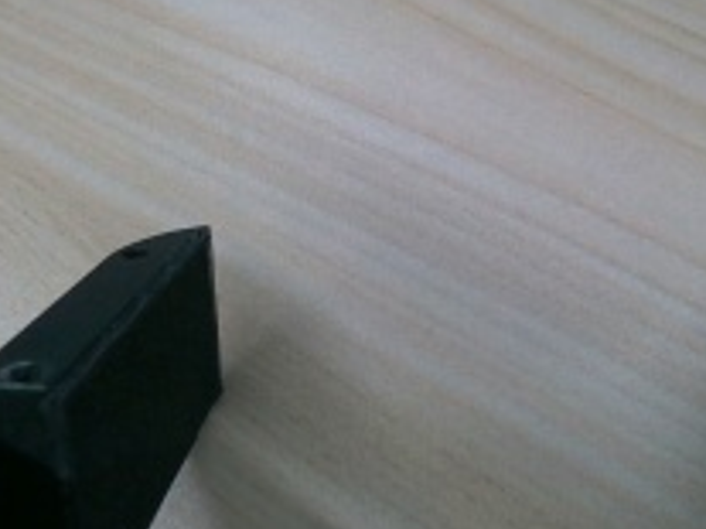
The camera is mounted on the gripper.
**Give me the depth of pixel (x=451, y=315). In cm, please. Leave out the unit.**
10.6

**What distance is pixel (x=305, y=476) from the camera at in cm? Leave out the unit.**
9.9

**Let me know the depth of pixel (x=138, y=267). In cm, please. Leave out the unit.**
7.7

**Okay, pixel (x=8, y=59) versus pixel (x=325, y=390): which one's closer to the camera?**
pixel (x=325, y=390)

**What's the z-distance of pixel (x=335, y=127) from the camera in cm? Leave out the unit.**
12.2

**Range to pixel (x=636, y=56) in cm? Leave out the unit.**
12.3

